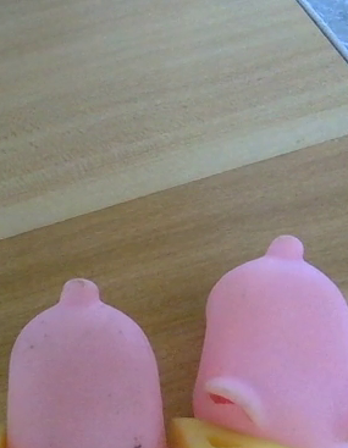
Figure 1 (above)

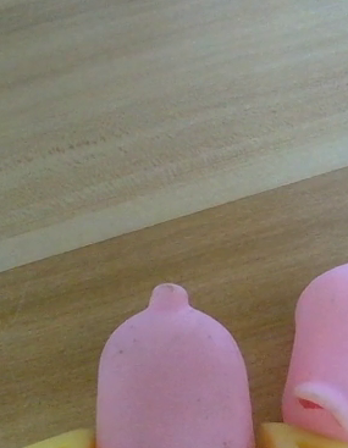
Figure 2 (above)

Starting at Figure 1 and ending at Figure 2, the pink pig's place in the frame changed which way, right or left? right
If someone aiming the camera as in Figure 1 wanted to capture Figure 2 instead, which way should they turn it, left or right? left
